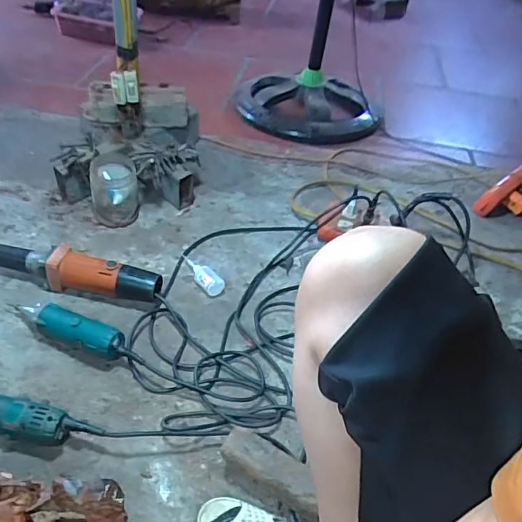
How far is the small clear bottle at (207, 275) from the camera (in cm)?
92.9
